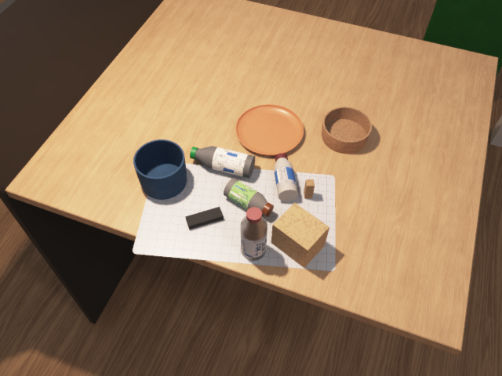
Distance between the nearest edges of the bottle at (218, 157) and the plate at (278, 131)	2.9 centimetres
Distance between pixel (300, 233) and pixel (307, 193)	15.4 centimetres
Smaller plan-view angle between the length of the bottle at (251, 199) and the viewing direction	55°
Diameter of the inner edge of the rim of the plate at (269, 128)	17.0 centimetres
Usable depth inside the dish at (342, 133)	4.0 centimetres
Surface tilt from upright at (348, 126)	90°
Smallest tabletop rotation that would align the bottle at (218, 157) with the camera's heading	73°
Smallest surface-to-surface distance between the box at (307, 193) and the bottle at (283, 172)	1.8 centimetres
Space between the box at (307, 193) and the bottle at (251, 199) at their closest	8.3 centimetres
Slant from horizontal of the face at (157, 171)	0°
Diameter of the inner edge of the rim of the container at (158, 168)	10.7 centimetres
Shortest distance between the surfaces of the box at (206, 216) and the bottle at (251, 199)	2.9 centimetres
